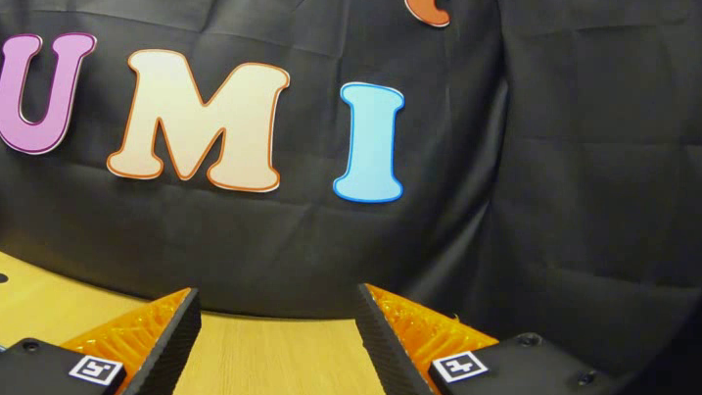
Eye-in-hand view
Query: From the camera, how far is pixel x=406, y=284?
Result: 818 millimetres
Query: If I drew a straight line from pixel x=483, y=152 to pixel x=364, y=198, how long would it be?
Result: 424 millimetres
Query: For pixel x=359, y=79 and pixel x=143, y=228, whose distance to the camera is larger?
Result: pixel x=359, y=79
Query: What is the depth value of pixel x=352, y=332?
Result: 666 millimetres
